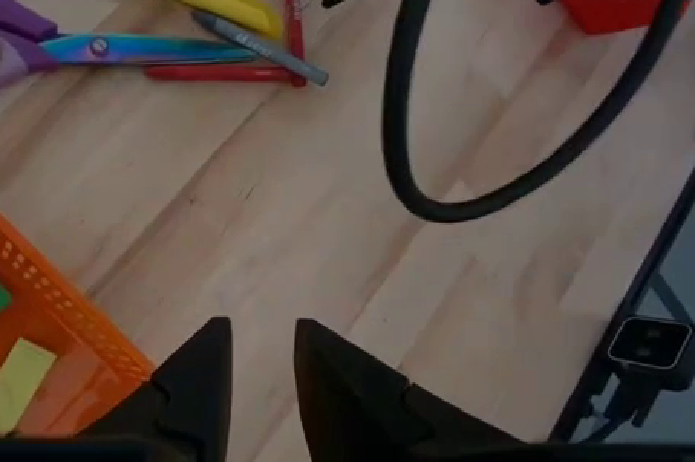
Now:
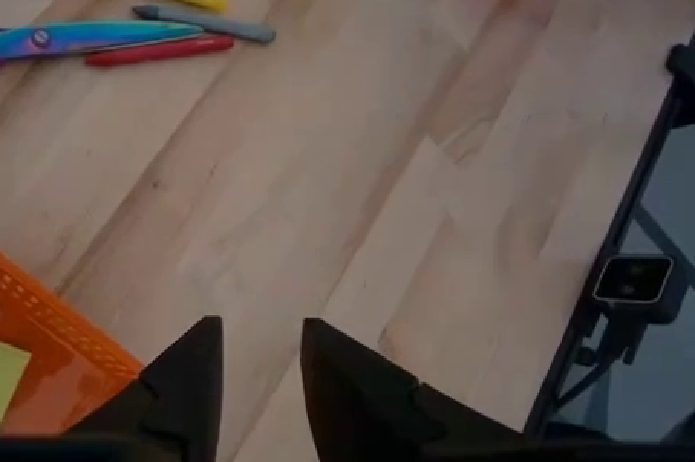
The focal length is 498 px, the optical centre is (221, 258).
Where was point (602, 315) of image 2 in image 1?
[614, 375]
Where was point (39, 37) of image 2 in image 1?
[97, 45]
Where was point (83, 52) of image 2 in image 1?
[138, 64]
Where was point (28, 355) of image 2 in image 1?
[52, 355]
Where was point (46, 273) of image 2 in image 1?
[79, 276]
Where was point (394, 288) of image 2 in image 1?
[413, 325]
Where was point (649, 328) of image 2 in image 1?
[662, 393]
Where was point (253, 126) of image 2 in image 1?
[293, 152]
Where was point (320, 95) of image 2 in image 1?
[361, 128]
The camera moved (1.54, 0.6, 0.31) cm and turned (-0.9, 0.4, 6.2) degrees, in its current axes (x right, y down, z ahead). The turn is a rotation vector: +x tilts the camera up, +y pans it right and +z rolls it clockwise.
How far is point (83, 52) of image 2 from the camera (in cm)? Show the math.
Match in image 1: (138, 64)
Lens distortion: small
With the camera's turn undone = (138, 64) rotated by (0.9, -0.4, -6.2) degrees = (113, 65)
Shift in x = 113 - 83 = 30 px
Pixels from centre = 113 - 221 = -108 px
Depth = (focal length * move right - pixels from centre * move ahead) / shift = (498 * 1.54 - (-108) * 0.31) / 30 = (766.92 - (-33.48)) / 30 = 800.4 / 30 = 26.7 cm
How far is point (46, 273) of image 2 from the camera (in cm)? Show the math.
Match in image 1: (79, 276)
Lens distortion: small
With the camera's turn undone = (79, 276) rotated by (0.9, -0.4, -6.2) degrees = (78, 284)
Shift in x = 78 - 46 = 32 px
Pixels from centre = 78 - 221 = -143 px
Depth = (focal length * move right - pixels from centre * move ahead) / shift = (498 * 1.54 - (-143) * 0.31) / 32 = (766.92 - (-44.33)) / 32 = 811.25 / 32 = 25.4 cm
